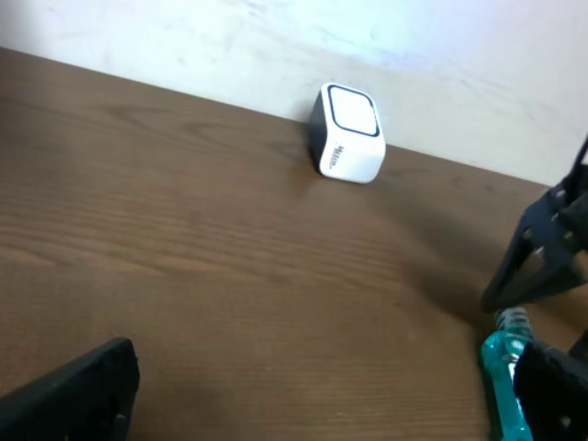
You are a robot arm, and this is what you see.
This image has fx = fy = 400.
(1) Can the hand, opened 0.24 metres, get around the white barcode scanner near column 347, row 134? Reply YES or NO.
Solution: YES.
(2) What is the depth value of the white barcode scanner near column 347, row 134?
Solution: Approx. 0.509 metres.
